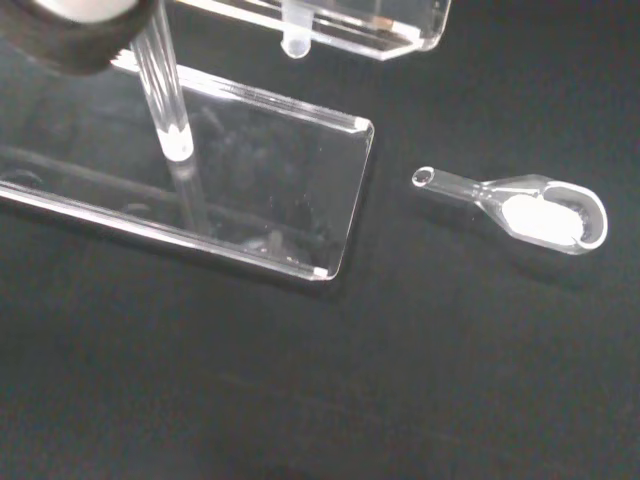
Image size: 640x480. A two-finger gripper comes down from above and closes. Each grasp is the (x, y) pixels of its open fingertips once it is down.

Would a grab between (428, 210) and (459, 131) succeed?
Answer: No

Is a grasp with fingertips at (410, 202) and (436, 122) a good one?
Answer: No

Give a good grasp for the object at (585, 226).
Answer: [[540, 159], [544, 241]]

